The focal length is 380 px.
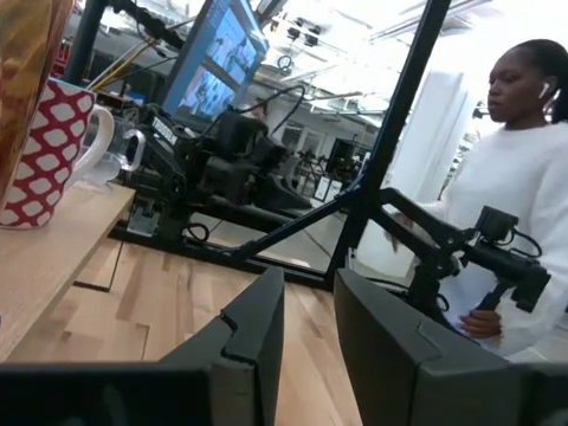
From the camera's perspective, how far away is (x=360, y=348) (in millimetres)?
82

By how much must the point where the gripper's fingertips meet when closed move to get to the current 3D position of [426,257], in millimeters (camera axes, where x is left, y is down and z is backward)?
(-323, 83, -787)

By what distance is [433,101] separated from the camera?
398.8cm

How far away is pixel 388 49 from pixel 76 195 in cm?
476.0

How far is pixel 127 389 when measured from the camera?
3.4 centimetres

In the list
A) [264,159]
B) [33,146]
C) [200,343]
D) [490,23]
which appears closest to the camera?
[200,343]

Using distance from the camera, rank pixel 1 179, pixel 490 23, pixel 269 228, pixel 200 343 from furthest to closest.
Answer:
1. pixel 490 23
2. pixel 269 228
3. pixel 1 179
4. pixel 200 343

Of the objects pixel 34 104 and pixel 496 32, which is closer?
pixel 34 104

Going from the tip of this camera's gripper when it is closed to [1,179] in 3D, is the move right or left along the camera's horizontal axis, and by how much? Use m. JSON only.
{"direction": "left", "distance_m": 0.133}

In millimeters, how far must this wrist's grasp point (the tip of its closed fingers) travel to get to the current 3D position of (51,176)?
241

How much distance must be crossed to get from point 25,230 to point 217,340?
0.279 meters

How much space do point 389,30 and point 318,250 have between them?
14.331 feet

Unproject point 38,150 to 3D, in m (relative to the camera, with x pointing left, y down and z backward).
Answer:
(0.167, -0.042, -0.254)

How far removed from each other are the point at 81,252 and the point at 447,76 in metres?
4.316

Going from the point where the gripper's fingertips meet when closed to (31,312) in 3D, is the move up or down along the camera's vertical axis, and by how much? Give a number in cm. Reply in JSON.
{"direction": "down", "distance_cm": 3.0}

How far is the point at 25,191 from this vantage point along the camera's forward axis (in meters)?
0.261

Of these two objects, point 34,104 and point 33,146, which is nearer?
point 34,104

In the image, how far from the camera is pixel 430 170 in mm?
4050

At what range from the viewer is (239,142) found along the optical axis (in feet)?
2.086

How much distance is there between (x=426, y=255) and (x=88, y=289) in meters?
0.721

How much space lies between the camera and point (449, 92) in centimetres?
391.6

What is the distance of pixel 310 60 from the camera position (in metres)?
4.693

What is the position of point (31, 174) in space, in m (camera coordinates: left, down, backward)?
(0.174, -0.026, -0.258)

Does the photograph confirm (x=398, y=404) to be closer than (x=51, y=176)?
Yes

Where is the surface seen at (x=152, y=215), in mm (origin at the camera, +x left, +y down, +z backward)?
(255, 6, -733)

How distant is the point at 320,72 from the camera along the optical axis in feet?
15.400

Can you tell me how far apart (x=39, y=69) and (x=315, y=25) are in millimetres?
5018
